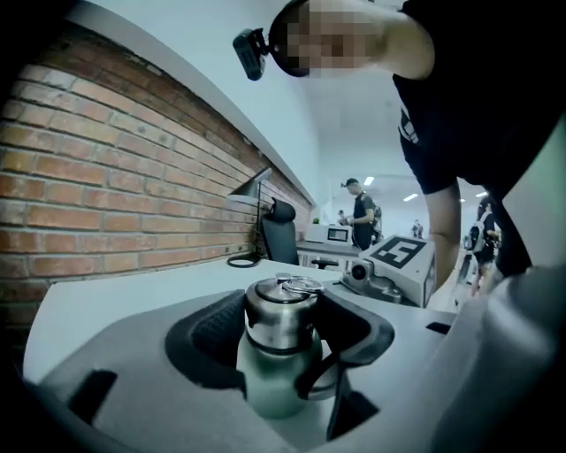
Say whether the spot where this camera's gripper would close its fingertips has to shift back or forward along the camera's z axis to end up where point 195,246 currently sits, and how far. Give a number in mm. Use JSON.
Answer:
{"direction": "forward", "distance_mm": 387}

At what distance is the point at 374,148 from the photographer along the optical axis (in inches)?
94.14

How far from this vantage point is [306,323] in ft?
0.254

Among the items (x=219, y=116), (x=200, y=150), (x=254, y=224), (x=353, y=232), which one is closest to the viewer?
(x=200, y=150)

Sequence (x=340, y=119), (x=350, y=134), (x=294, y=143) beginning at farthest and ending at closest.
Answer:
1. (x=350, y=134)
2. (x=340, y=119)
3. (x=294, y=143)

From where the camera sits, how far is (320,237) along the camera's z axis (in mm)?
1914

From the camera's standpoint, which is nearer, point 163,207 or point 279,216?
point 163,207

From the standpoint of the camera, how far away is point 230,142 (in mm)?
620

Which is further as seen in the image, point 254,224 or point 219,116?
point 254,224

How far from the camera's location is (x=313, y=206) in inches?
106.49

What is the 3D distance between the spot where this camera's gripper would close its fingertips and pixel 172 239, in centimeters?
50.7

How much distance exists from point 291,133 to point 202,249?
1.169 metres

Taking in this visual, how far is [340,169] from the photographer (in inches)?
105.60

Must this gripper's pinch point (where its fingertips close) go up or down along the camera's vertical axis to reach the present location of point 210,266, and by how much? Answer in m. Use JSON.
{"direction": "down", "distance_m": 0.115}

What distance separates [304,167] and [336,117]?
1762 mm

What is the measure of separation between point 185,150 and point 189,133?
0.083m

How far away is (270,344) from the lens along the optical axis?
0.075m

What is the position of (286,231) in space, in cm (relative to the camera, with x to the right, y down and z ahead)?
(1.9, 4.6, 112.8)

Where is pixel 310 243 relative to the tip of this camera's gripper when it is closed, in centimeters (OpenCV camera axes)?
(34.1, 18.5, 164.1)

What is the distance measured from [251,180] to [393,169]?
3283 mm

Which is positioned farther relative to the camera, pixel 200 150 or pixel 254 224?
pixel 254 224

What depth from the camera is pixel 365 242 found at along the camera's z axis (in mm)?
1705

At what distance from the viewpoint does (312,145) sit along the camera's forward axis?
1965 mm

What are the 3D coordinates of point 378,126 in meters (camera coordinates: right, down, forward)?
(2.139, -2.276, 2.221)

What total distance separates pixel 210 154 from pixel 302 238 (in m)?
1.918

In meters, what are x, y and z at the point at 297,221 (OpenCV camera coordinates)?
(0.183, -0.062, 1.882)

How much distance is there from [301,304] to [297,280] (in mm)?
21
